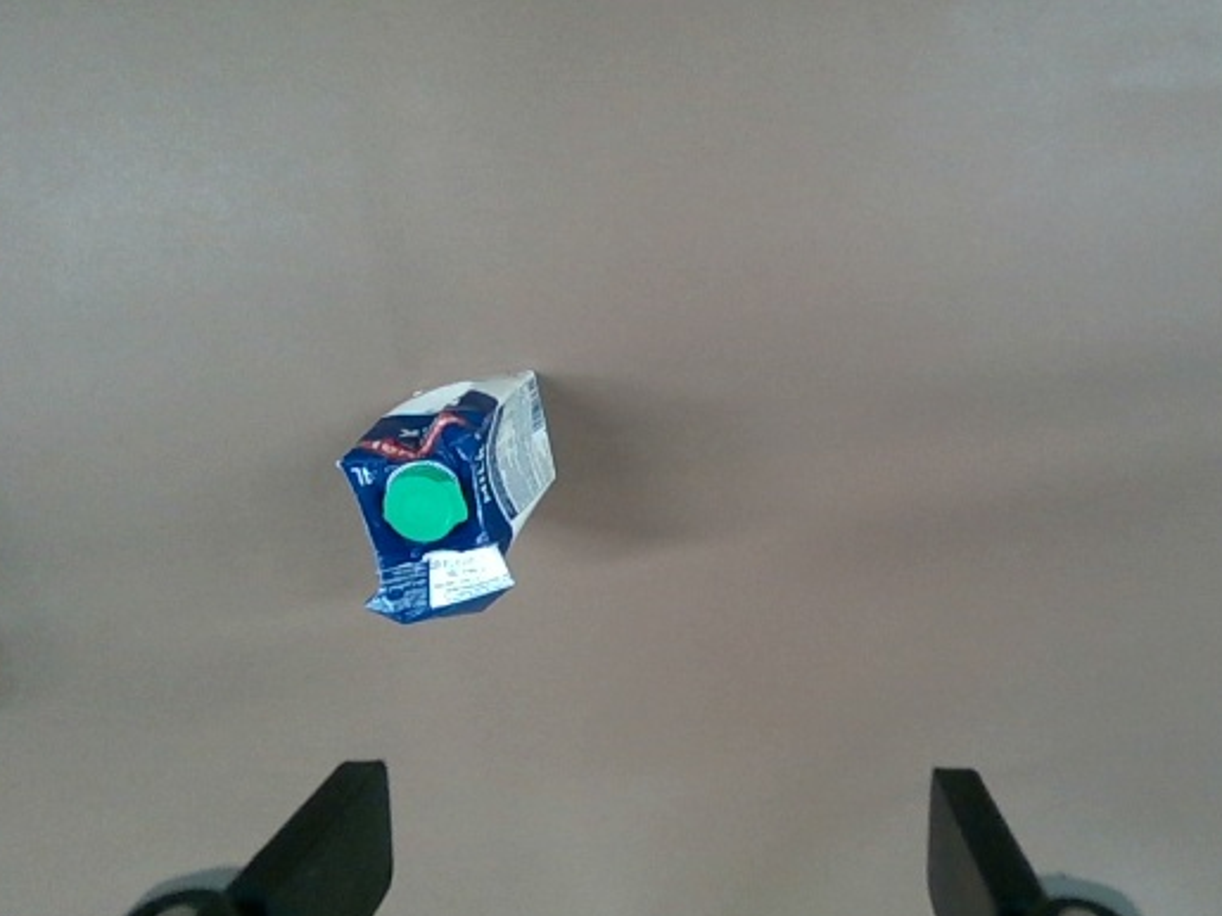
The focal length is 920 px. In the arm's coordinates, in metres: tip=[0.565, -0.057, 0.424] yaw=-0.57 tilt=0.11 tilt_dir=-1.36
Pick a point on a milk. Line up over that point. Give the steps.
Milk: at (452, 501)
Going straight down, the gripper lands at: (651, 422)
Offset right in the image ≈ -0.086 m
Offset up in the image ≈ -0.004 m
Image right, in the arm's axes = (cos(yaw), sin(yaw)) = (cos(-0.57), sin(-0.57)) = (0.842, -0.540)
Image up, in the arm's axes = (-sin(yaw), cos(yaw)) = (0.540, 0.842)
Move = offset right × image right + offset up × image up = -0.086 × (0.842, -0.540) + (-0.004) × (0.540, 0.842) = (-0.075, 0.043) m
New position = tip + move = (0.565, -0.057) + (-0.075, 0.043) = (0.490, -0.014) m
Length of the move = √((-0.075)² + 0.043²) = 0.086 m
Lined up before moving (within 0.02 m)? 0.086 ≥ 0.02, so no
